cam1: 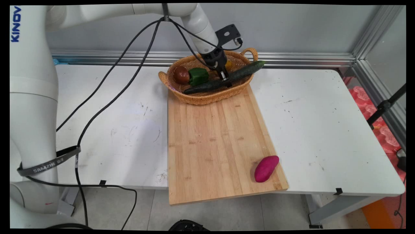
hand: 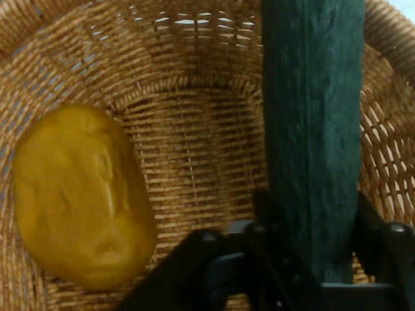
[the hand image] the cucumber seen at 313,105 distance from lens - 5.3 inches
